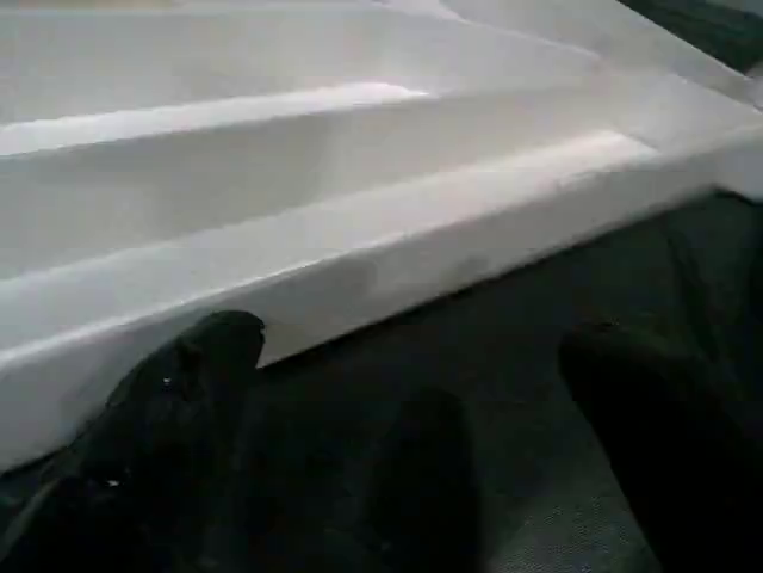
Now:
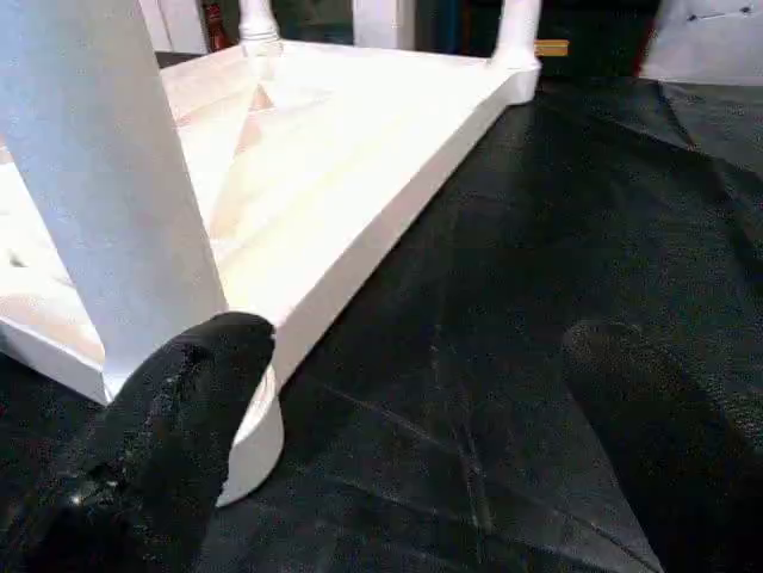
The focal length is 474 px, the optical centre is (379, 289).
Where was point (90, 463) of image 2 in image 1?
on the gripper
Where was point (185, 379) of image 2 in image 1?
on the gripper
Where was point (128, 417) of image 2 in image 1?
on the gripper
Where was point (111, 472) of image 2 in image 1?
on the gripper
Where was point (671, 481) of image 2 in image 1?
on the gripper
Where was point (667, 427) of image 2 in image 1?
on the gripper
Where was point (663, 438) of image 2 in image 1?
on the gripper
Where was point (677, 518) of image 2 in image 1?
on the gripper
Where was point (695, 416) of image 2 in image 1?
on the gripper
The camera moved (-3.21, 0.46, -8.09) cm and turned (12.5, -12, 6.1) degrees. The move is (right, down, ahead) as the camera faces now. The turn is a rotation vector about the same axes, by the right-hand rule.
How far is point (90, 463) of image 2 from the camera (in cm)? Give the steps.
In image 1: it moves with the camera, so can't triangulate
Depth: about 5.7 cm
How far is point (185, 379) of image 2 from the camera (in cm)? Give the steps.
In image 1: it moves with the camera, so can't triangulate
Depth: about 7.3 cm
